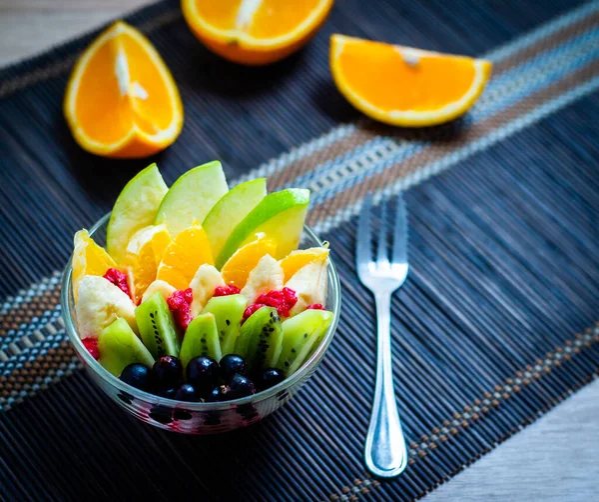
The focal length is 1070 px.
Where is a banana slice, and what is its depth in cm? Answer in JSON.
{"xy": [101, 306], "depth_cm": 43.0}
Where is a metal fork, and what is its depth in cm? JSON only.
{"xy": [383, 288], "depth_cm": 51.9}
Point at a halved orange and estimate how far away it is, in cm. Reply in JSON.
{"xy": [404, 81], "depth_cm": 58.7}
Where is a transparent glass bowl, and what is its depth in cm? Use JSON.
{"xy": [185, 409], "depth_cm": 41.5}
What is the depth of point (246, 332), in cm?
42.6
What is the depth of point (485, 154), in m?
0.581
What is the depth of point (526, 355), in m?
0.511
